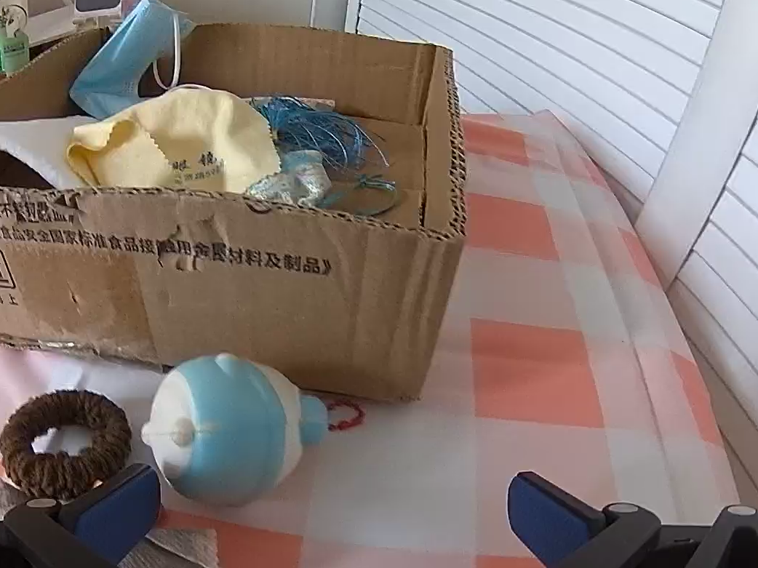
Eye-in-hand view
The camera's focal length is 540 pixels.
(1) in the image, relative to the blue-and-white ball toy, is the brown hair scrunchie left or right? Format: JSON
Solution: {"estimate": "left"}
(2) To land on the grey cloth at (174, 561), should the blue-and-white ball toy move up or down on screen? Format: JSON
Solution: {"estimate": "down"}
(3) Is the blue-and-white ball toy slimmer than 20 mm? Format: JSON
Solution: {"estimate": false}
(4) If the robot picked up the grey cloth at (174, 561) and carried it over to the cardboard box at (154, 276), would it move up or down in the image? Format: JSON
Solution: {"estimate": "up"}
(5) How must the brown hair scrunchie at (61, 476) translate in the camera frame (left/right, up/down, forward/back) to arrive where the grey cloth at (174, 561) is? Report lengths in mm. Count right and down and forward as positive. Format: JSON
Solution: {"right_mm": 38, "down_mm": 20, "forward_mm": -8}
